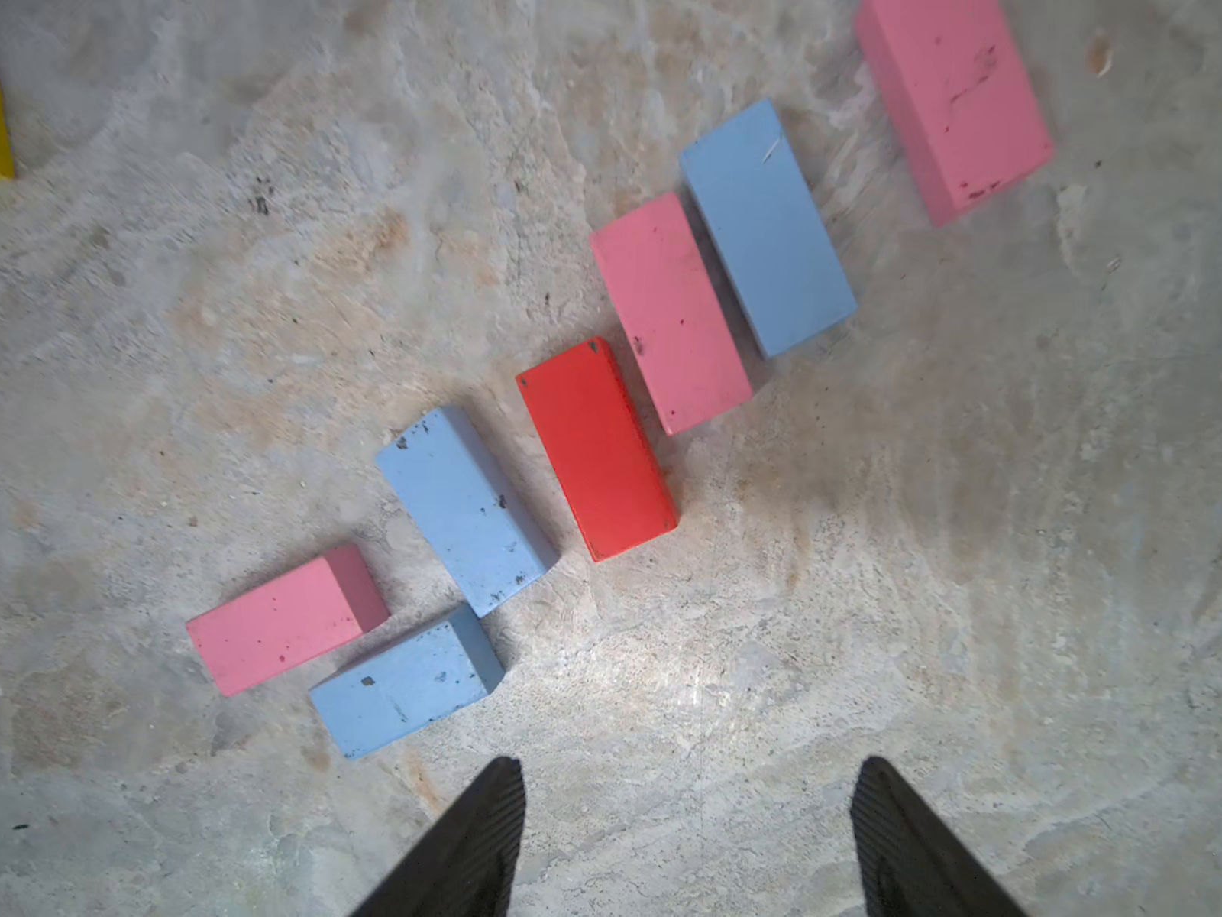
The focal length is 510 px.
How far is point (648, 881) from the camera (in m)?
0.20
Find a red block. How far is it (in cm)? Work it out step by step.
Pixel: (575, 396)
Edge pixels: (554, 468), (642, 430)
Size in the image = √((642 − 554)² + (468 − 430)²) = 96 px
True size ≈ 3.0 cm
Distance = focal length × true size ÷ size in the image = 510 × 3.0 ÷ 96 = 15.9 cm
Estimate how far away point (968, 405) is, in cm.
16.4
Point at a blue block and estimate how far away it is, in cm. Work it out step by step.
Pixel: (748, 186)
Edge pixels: (717, 250), (815, 208)
Size in the image = √((815 − 717)² + (250 − 208)²) = 107 px
True size ≈ 2.9 cm
Distance = focal length × true size ÷ size in the image = 510 × 2.9 ÷ 107 = 13.8 cm
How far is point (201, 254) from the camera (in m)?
0.17
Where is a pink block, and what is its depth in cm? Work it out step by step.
Pixel: (646, 253)
Edge pixels: (625, 331), (715, 296)
Size in the image = √((715 − 625)² + (331 − 296)²) = 97 px
True size ≈ 2.8 cm
Distance = focal length × true size ÷ size in the image = 510 × 2.8 ÷ 97 = 14.7 cm
